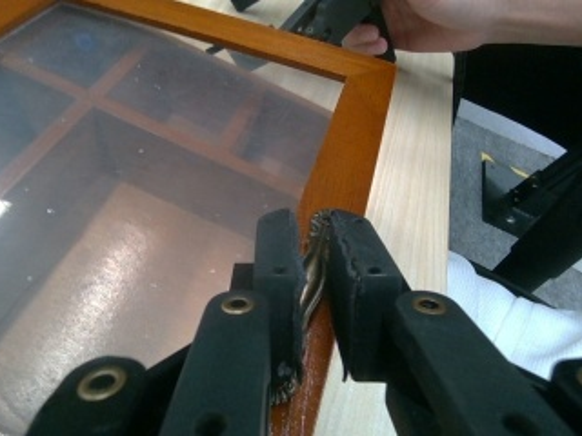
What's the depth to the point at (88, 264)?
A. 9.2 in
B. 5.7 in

B

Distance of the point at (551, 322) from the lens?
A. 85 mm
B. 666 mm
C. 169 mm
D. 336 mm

D

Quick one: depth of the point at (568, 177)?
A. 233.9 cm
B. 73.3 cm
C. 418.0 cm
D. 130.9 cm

D

